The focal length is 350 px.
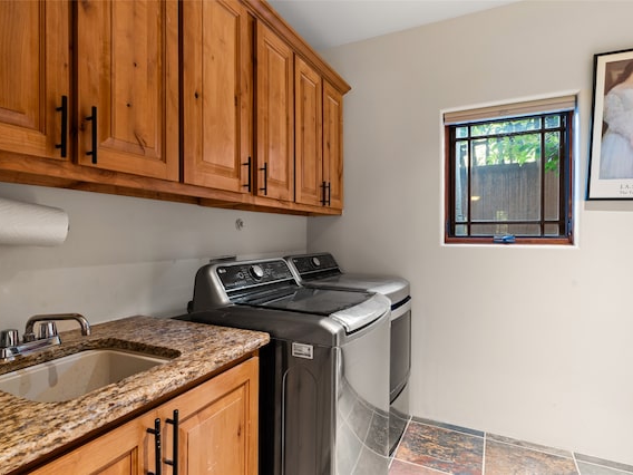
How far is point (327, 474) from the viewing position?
1.22 m

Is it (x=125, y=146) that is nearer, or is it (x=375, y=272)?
(x=125, y=146)

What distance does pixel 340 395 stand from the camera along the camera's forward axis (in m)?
1.24

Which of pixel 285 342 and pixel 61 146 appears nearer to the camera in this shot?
pixel 61 146

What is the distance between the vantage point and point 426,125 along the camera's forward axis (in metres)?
2.34

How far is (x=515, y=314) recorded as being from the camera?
2135mm

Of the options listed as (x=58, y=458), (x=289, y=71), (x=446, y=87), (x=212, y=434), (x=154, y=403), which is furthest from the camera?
(x=446, y=87)

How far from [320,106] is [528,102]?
1.25m

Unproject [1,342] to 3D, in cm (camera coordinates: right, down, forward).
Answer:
(-87, 29, 97)

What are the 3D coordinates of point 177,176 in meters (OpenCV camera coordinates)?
(-0.49, -0.21, 1.24)

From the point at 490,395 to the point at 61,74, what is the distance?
258 centimetres

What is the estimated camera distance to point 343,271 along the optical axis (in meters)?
2.62

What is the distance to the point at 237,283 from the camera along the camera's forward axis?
1600 millimetres

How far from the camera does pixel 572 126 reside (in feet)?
6.82

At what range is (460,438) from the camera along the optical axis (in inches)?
84.9

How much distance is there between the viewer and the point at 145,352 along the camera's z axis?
3.60 ft

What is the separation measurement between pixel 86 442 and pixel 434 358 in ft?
6.84

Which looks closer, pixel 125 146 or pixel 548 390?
pixel 125 146

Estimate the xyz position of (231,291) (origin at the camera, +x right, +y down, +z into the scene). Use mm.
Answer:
(-373, 236, 1541)

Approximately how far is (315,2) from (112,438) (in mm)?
2295

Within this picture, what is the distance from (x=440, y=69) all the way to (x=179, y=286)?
2.06 m

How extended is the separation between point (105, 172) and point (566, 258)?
2284 millimetres

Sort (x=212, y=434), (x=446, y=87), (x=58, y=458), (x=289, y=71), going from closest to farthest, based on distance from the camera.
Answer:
(x=58, y=458), (x=212, y=434), (x=289, y=71), (x=446, y=87)
